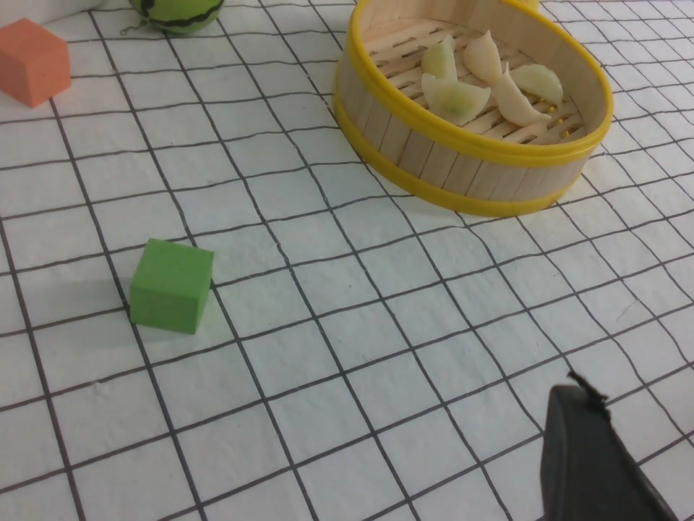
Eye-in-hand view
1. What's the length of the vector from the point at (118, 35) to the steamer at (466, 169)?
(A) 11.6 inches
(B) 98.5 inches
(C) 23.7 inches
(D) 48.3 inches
A
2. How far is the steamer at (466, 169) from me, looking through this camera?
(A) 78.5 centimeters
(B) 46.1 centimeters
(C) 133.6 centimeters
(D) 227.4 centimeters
B
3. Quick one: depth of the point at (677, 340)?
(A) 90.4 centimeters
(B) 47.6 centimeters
B
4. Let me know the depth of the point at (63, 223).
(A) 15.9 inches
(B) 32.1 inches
A
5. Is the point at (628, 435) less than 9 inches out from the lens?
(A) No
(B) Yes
A
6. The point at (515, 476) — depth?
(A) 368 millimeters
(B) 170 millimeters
A
